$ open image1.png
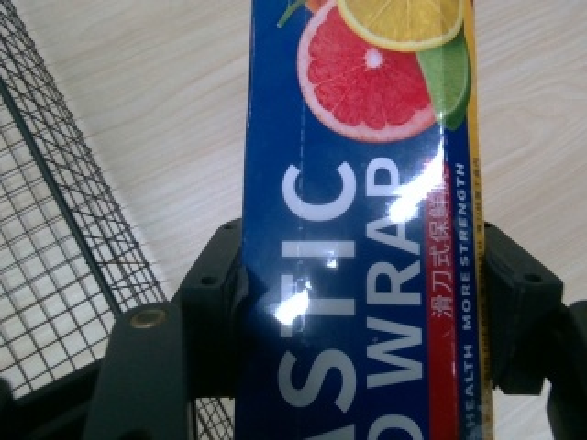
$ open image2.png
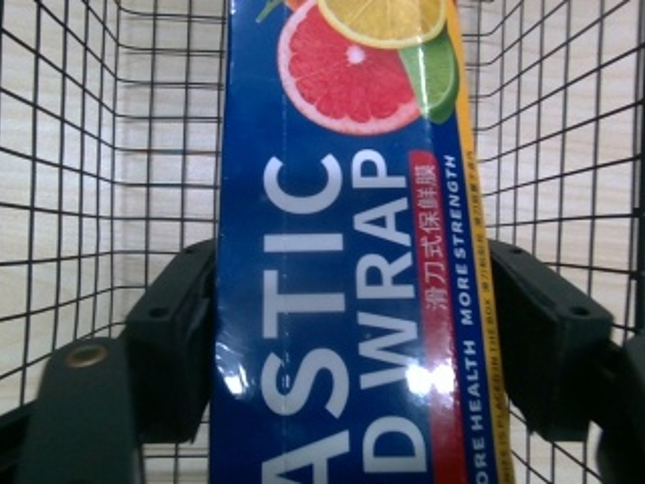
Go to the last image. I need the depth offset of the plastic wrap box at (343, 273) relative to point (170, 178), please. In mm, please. -95 millimeters.
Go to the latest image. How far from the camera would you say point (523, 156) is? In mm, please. 182 millimeters.
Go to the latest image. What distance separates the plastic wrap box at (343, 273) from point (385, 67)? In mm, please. 36 millimeters.
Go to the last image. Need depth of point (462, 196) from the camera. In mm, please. 71 millimeters.
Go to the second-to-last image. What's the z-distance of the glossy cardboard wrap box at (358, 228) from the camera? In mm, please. 68 millimeters.
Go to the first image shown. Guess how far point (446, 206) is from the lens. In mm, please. 68 millimeters.
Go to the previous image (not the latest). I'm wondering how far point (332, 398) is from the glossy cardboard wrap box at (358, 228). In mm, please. 29 millimeters.
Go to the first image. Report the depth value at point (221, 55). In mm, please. 258 millimeters.
